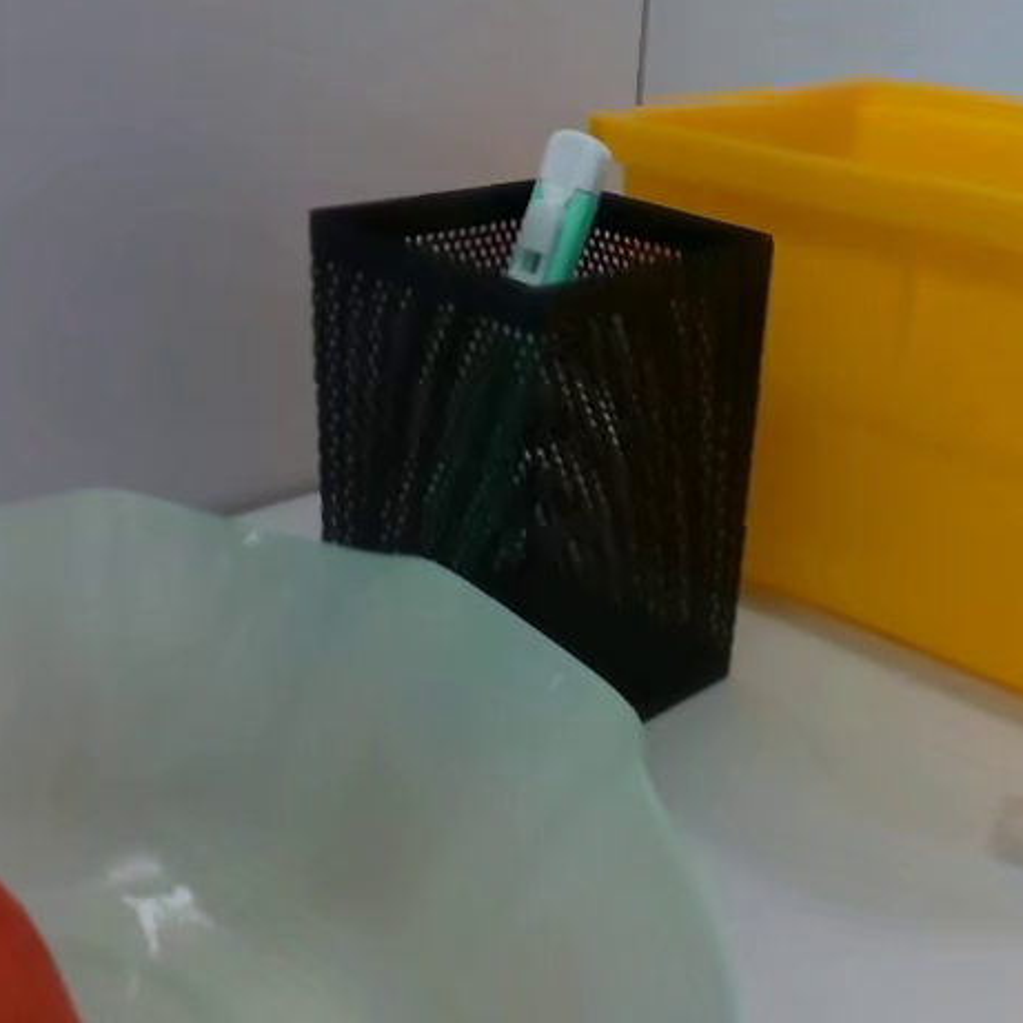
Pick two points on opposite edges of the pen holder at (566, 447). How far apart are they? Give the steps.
Real size ≈ 9.6 cm
Edge pixels: (319, 398), (752, 439)
Size in pixels = sqrt((752 - 319)^2 + (439 - 398)^2) = 435 px
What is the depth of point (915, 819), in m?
0.288
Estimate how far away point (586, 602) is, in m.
0.283
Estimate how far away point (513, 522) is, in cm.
26.5
